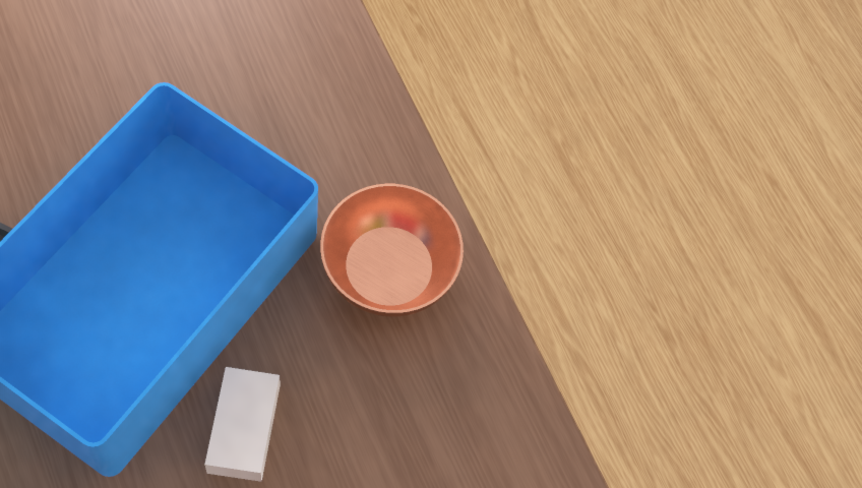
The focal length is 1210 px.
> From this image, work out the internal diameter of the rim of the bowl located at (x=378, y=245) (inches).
3.5
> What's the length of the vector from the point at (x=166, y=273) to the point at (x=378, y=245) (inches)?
5.6
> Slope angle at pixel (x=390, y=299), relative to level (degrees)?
0
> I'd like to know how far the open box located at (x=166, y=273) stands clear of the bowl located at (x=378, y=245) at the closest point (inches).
0.3
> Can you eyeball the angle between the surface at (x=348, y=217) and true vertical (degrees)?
28
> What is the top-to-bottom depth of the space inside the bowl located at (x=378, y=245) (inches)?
1.2
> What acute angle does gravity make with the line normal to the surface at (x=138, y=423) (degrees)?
90
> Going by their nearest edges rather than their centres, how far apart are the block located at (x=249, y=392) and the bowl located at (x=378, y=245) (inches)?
2.5
